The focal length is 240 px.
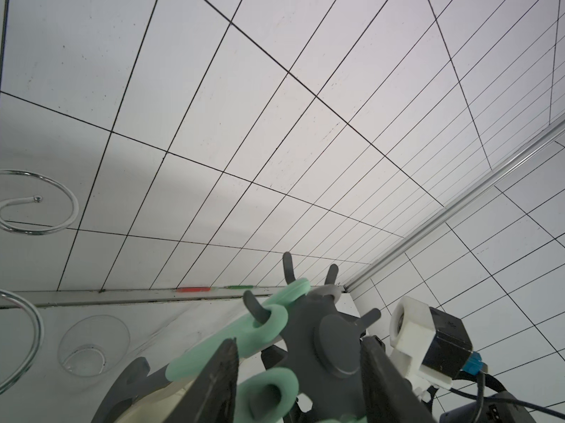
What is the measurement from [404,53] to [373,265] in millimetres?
688

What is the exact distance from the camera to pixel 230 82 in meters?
0.287

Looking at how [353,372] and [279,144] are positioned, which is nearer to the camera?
[353,372]

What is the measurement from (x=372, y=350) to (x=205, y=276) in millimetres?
525

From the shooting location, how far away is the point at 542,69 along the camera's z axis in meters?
0.427

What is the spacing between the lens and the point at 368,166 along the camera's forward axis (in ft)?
1.528

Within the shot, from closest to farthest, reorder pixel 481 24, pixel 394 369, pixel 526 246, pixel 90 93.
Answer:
pixel 394 369 → pixel 90 93 → pixel 481 24 → pixel 526 246

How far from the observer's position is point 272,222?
50.4cm

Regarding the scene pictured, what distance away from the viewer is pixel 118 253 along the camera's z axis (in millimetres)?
423

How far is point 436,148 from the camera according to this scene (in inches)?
19.44

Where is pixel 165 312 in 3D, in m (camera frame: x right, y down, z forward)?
(-0.221, 0.182, 0.467)

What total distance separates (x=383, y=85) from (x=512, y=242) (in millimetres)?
605

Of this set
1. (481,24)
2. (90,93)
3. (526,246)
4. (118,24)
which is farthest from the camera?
(526,246)

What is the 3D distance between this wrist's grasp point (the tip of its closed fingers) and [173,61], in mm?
282

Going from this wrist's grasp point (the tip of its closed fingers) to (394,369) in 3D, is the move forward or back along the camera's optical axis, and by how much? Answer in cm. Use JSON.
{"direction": "back", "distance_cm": 2.2}

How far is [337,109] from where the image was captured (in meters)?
0.352

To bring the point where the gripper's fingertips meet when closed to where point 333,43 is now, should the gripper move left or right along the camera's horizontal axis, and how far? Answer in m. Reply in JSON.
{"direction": "right", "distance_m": 0.056}

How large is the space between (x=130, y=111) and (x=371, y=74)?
31.0 cm

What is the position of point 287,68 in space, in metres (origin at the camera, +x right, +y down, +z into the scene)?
(0.008, -0.164, 0.292)

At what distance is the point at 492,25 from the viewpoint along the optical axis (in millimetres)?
331

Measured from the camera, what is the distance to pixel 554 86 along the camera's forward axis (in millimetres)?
476

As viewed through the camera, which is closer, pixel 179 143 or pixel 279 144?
pixel 179 143

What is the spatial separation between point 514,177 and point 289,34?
2.455 feet

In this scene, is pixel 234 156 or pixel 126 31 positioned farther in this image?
pixel 234 156

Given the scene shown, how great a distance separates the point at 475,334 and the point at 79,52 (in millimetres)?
955

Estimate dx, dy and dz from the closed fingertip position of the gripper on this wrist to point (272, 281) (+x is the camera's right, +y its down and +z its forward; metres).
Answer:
(-0.032, 0.139, 0.592)

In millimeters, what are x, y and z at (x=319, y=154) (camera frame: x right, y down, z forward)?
(66, -92, 406)
